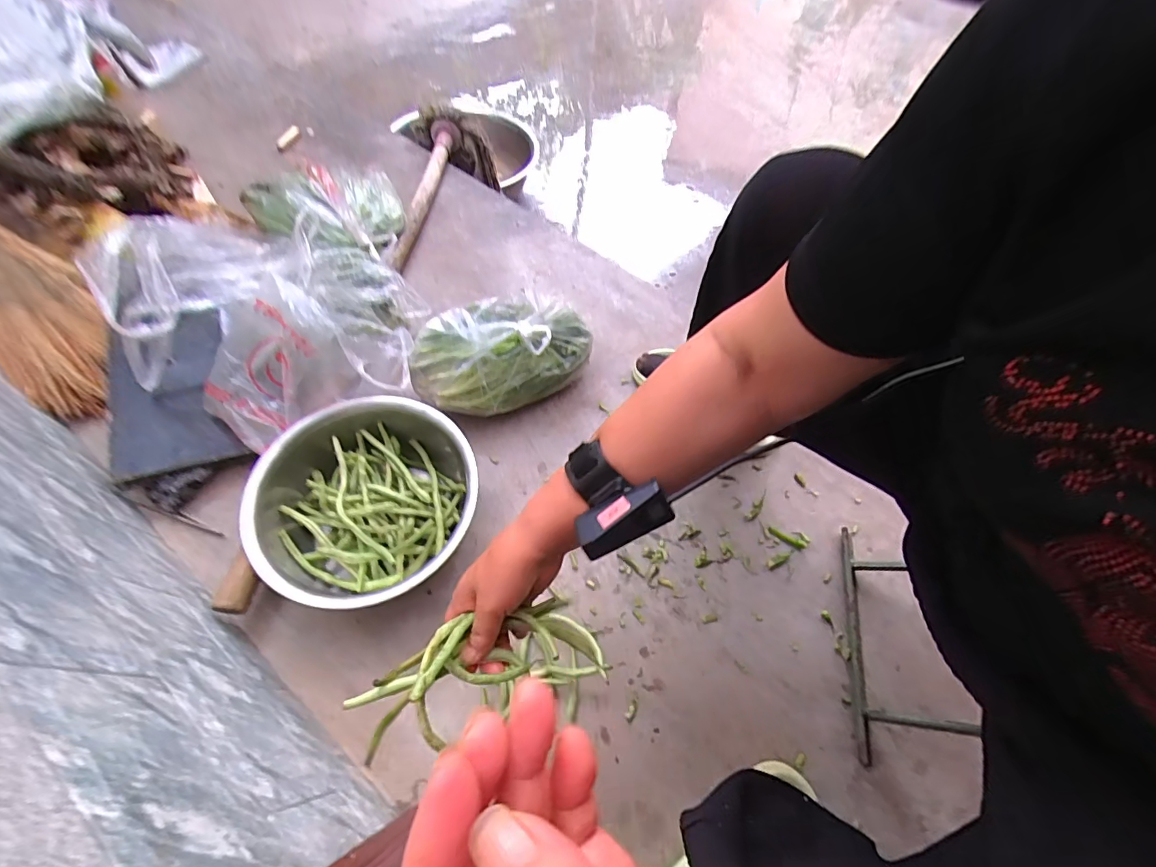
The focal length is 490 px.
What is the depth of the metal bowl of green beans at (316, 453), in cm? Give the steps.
Endpoints: (240, 502), (478, 502)
True span ≈ 30.4 cm
Apparent span = 478 − 240 = 238 px
Depth = focal length × true span ÷ apparent span = 490 × 30.4 ÷ 238 = 62.6 cm
